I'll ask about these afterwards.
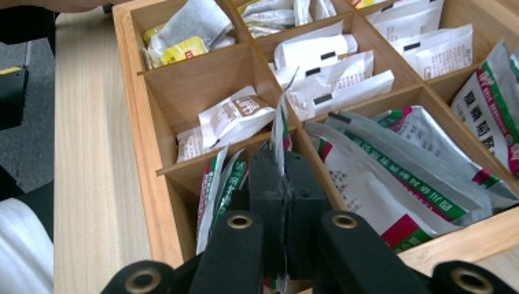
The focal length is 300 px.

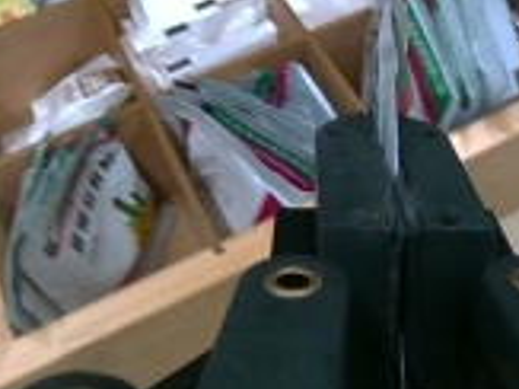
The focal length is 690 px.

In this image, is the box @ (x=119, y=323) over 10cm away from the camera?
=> yes
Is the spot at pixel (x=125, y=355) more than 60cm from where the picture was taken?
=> no
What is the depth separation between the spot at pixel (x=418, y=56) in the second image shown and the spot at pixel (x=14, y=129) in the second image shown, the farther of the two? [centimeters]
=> It's 7.9cm deeper.
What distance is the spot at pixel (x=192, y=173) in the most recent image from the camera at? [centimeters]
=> I'd say 27.9cm.
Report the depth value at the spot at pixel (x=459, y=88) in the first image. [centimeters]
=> 16.8cm, roughly.
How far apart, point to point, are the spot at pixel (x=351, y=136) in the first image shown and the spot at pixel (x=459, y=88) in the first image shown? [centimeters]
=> 7.7cm or so.
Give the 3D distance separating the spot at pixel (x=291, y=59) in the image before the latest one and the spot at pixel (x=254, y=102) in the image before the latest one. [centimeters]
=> It comes to 3.6cm.
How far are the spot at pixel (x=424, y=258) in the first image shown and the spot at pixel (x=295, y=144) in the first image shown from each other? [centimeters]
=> 7.2cm
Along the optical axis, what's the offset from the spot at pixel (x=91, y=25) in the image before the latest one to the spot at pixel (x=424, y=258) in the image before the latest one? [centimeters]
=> Close to -21.4cm.
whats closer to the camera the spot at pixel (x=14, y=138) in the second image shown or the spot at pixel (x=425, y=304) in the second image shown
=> The spot at pixel (x=425, y=304) in the second image shown is in front.
